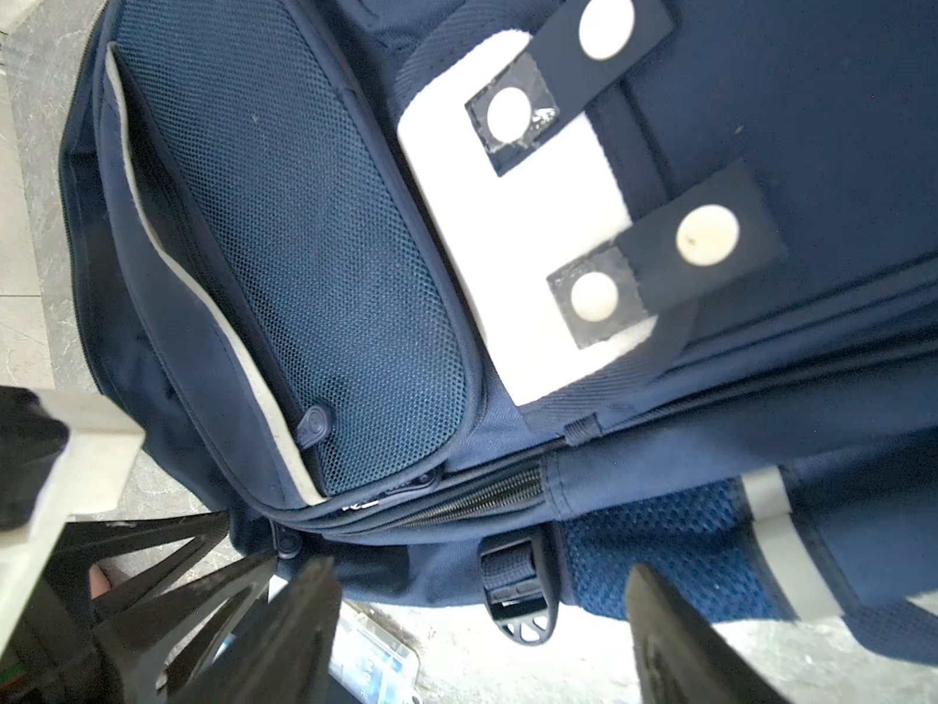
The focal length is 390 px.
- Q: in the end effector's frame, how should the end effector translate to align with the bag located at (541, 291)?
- 2.0 centimetres right / 4.6 centimetres up
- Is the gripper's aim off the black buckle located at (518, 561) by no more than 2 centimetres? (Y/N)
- N
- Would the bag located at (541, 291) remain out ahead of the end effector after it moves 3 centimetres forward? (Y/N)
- Y
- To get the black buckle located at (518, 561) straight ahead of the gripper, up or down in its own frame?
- down
